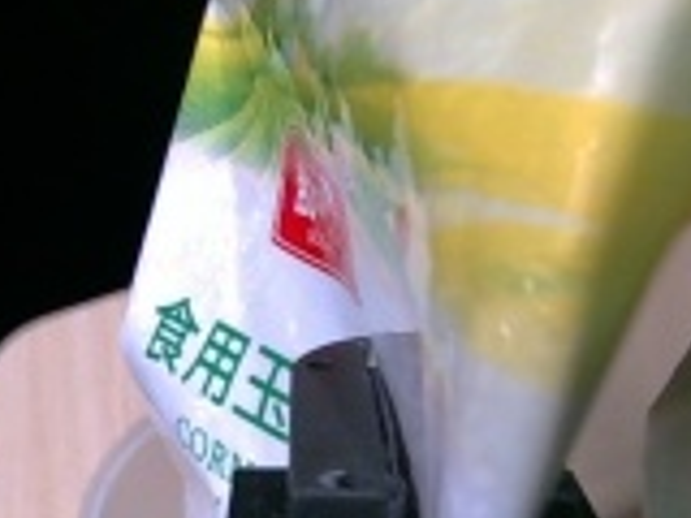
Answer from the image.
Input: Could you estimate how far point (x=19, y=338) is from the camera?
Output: It's about 0.340 metres away.
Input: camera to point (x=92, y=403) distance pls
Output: About 0.310 metres.
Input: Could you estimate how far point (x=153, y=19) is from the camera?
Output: Roughly 0.843 metres from the viewpoint.
